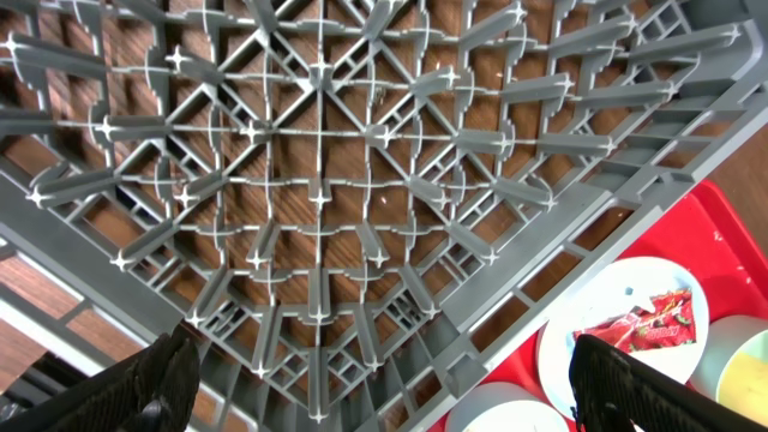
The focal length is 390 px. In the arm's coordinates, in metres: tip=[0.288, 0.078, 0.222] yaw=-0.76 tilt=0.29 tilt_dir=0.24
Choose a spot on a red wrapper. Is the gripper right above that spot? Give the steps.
Red wrapper: pixel (641, 330)
Spot straight below the gripper: (338, 199)
Error right in the picture ≈ 0.283 m
Error up in the picture ≈ -0.128 m
Picture right, in the arm's axes = (cos(yaw), sin(yaw)) = (cos(-0.76), sin(-0.76)) = (0.725, -0.689)
Picture up, in the arm's axes = (-sin(yaw), cos(yaw)) = (0.689, 0.725)
Move = error right × picture right + error up × picture up = 0.283 × (0.725, -0.689) + (-0.128) × (0.689, 0.725) = (0.117, -0.288) m
Goal = tip + move = (0.288, 0.078) + (0.117, -0.288) = (0.405, -0.210) m
Length of the move = √(0.117² + (-0.288)²) = 0.311 m
Lined up (within 0.02 m)? 0.311 ≥ 0.02, so no
